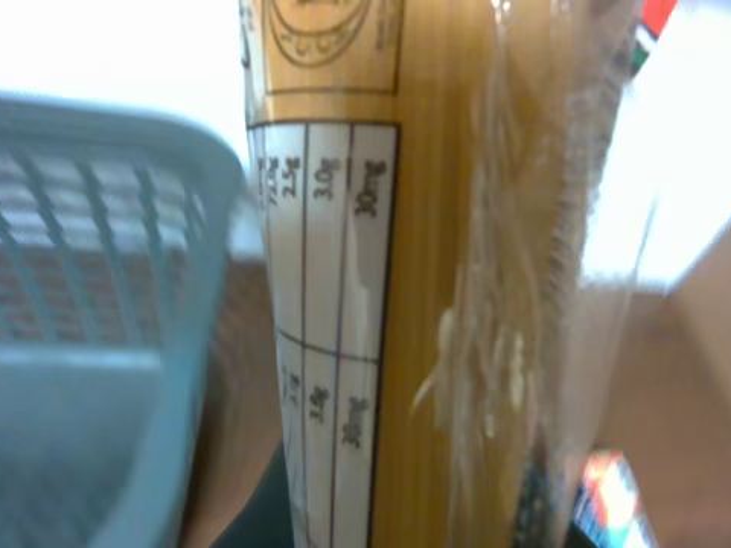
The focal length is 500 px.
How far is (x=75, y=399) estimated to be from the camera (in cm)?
46.9

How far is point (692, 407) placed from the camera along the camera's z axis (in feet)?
1.828

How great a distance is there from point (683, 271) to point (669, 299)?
0.140 ft

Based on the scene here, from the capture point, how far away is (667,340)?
2.040 feet

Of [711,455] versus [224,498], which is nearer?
[224,498]

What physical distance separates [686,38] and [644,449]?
1.373ft

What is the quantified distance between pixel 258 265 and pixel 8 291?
25.4 cm

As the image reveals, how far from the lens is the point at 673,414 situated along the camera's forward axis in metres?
0.548

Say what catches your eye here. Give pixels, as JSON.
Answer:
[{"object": "packet", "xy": [419, 274]}]

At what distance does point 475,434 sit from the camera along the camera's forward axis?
0.196ft

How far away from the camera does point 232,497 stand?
445 mm

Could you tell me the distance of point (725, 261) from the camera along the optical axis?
59.6 cm

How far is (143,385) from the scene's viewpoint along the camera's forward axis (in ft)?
1.595

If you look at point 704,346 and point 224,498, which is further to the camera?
point 704,346

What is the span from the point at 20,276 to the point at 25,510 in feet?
0.617

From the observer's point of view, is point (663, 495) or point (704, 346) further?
point (704, 346)

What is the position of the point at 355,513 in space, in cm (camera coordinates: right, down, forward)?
(-0.1, 2.9, 6.1)

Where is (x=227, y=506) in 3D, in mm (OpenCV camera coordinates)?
(-119, 203, 440)
